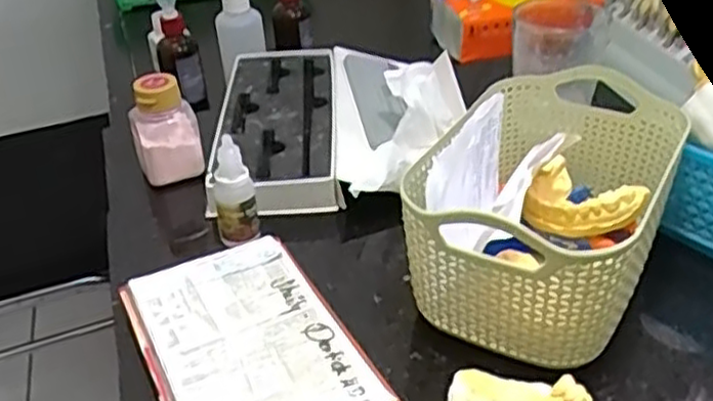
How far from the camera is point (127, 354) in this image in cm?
39.0

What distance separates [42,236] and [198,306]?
802mm

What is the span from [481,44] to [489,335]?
1.651ft

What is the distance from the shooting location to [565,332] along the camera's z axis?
0.34m

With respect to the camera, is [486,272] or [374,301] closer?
[486,272]

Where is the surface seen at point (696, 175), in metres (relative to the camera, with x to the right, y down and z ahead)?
(0.193, -0.014, 0.420)

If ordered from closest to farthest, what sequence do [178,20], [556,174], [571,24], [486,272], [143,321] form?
[486,272] → [143,321] → [556,174] → [571,24] → [178,20]

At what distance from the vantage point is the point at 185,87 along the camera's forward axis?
2.494ft

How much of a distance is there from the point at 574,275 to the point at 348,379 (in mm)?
113

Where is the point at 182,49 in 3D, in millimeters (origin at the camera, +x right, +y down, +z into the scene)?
(-176, -153, 751)

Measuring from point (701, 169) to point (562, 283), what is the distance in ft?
0.49

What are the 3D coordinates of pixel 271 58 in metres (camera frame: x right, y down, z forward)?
(-0.073, -0.122, 0.636)

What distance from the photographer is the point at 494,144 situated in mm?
434

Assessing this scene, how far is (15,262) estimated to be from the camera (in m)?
1.09

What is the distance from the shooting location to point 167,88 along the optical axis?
496 mm

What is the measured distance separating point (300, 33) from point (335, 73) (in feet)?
0.74

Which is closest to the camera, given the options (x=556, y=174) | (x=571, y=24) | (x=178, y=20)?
(x=556, y=174)

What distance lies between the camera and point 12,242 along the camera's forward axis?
1092mm

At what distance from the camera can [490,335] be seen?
365mm

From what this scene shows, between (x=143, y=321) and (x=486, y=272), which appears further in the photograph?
(x=143, y=321)

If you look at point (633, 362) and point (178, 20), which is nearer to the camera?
point (633, 362)

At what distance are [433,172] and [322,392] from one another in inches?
4.69

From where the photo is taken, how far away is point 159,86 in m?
0.50
